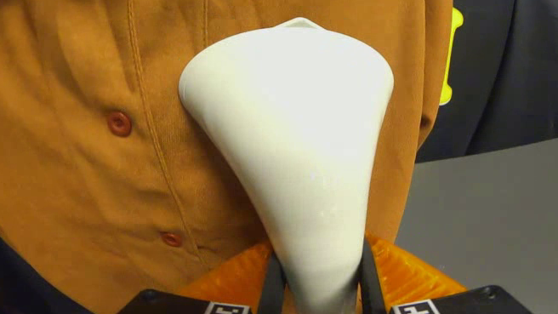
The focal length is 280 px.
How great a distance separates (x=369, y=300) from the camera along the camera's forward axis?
83 millimetres

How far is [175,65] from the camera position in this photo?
12.1 cm

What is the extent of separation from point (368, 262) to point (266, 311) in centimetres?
5.4

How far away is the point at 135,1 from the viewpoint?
0.098 meters

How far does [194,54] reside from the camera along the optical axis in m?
0.121

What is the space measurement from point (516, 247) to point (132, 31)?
0.378 metres

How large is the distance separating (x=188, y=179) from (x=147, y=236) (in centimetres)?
6.8

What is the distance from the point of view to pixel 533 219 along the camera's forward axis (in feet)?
0.738

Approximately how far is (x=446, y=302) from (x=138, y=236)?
18.7 cm

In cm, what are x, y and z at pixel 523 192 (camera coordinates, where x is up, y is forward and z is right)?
(-7.1, 26.3, 31.7)

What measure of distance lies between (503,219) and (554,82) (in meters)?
0.747

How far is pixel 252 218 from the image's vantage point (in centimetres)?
17.1

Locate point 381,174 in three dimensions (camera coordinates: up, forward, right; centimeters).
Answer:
(-1.3, 16.6, 6.3)

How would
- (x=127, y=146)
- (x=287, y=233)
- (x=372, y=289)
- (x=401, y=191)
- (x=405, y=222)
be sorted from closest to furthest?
(x=372, y=289) < (x=287, y=233) < (x=127, y=146) < (x=401, y=191) < (x=405, y=222)

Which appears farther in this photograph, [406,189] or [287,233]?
[406,189]

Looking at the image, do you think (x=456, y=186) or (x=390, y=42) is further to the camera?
(x=456, y=186)

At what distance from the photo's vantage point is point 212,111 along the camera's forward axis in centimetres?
11.7

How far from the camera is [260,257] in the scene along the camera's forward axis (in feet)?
0.411

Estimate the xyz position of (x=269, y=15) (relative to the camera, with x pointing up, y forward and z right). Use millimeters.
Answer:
(75, 115, -7)

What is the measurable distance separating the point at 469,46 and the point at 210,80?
2.688 feet

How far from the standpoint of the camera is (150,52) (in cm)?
11.5

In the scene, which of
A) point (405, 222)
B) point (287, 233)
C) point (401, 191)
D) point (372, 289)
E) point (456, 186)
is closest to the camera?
point (372, 289)

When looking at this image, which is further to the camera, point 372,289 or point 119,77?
point 119,77
